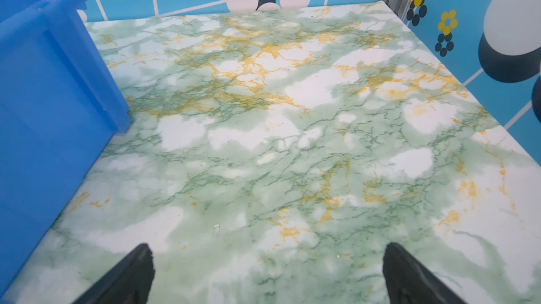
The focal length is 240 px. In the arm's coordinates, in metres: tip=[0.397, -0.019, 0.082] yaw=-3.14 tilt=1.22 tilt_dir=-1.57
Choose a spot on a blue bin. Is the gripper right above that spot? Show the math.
Blue bin: at (17, 107)
Where the gripper would land: (259, 292)
Gap right in the picture ≈ -0.139 m
Gap up in the picture ≈ 0.072 m
Picture right, in the arm's axes = (cos(yaw), sin(yaw)) = (cos(-3.14), sin(-3.14)) = (-1.000, -0.002)
Picture up, in the arm's axes = (-sin(yaw), cos(yaw)) = (0.002, -1.000)
Move = gap right × picture right + gap up × picture up = -0.139 × (-1.000, -0.002) + 0.072 × (0.002, -1.000) = (0.139, -0.072) m
New position = tip + move = (0.397, -0.019) + (0.139, -0.072) = (0.536, -0.091) m
Distance to move = √(0.139² + (-0.072)²) = 0.157 m
Lined up (within 0.02 m)? 0.157 ≥ 0.02, so no
